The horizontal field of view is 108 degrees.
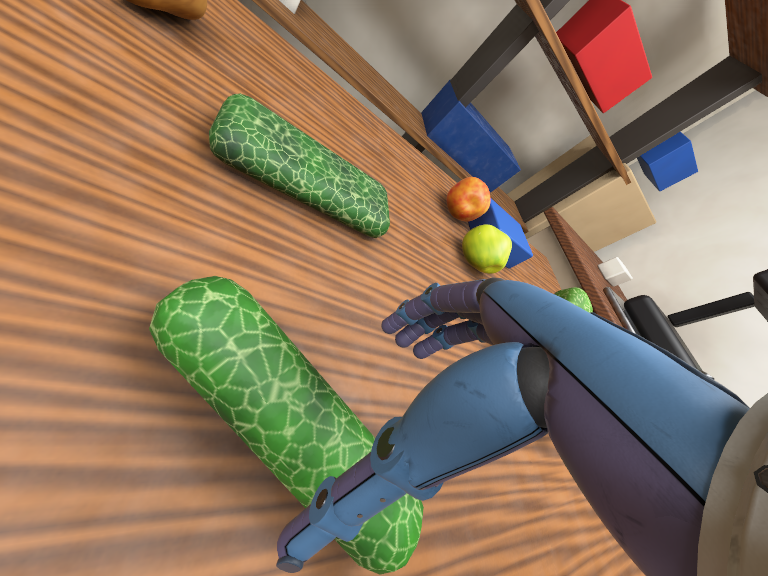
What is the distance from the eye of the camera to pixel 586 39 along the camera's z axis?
1.045 m

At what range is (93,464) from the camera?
0.171 m

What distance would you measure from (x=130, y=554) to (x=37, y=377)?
0.397ft

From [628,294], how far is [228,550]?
251.4cm

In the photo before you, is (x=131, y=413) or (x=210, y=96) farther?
(x=210, y=96)

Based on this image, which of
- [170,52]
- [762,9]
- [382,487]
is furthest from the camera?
[762,9]

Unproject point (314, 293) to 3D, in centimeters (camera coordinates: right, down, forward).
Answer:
(-8.4, 0.7, 33.7)

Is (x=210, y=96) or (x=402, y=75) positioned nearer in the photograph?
(x=210, y=96)

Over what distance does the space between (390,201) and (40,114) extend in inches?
17.53

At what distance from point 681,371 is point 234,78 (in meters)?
0.567

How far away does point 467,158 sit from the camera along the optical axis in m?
1.436

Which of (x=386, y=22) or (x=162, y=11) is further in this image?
(x=386, y=22)

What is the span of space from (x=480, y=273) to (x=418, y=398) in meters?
0.645

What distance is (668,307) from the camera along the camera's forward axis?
1.760 meters

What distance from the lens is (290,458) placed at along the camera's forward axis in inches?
7.52

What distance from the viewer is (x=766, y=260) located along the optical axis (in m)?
1.518

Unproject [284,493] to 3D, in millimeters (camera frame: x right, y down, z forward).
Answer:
(-81, 168, 228)

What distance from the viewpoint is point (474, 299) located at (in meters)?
0.138

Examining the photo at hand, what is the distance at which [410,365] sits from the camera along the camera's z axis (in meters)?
0.389

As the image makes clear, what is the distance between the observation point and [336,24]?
1.351 metres

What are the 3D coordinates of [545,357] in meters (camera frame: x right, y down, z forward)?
(0.045, 0.020, 0.078)

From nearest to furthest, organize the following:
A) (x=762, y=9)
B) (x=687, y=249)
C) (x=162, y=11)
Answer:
(x=162, y=11), (x=762, y=9), (x=687, y=249)

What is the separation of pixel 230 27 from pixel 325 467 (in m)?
0.664
